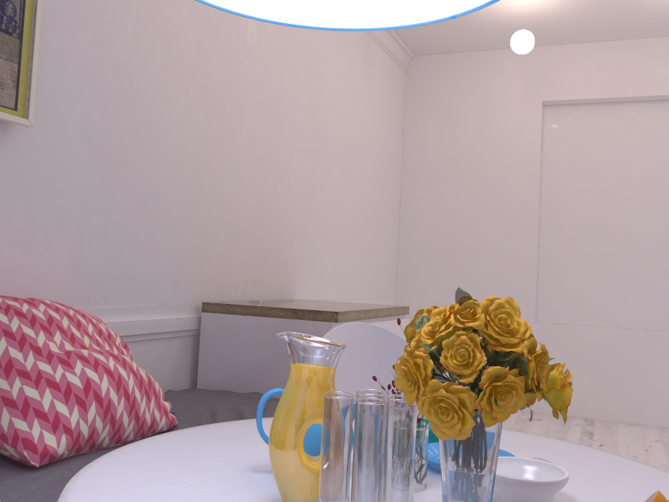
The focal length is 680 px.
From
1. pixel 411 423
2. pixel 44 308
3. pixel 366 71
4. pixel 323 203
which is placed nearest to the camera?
pixel 411 423

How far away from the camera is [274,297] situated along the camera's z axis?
376cm

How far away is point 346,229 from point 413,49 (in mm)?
1943

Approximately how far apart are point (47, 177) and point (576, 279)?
4280mm

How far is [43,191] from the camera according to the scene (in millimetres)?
2237

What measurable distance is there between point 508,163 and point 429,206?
28.9 inches

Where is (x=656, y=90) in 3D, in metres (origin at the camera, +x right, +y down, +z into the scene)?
(2.45, -1.22, 5.11)

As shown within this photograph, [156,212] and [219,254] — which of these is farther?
[219,254]

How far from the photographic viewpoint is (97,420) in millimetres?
1788

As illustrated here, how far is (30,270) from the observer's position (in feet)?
7.21

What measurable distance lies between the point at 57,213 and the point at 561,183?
13.9 feet

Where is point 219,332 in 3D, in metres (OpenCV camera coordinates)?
(-0.50, 0.36, 2.99)

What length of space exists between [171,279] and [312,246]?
1435 millimetres

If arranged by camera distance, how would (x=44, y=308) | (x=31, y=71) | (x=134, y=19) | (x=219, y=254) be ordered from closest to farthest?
1. (x=44, y=308)
2. (x=31, y=71)
3. (x=134, y=19)
4. (x=219, y=254)

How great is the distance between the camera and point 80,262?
2401mm

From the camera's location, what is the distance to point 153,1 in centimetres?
271

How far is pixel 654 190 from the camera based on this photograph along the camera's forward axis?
205 inches

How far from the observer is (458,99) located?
5.70 m

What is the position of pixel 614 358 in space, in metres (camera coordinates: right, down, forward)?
(2.12, 0.81, 5.13)

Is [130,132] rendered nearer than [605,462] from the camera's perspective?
No

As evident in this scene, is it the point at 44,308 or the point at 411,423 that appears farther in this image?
the point at 44,308

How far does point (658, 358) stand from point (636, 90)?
203cm

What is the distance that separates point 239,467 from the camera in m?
1.25
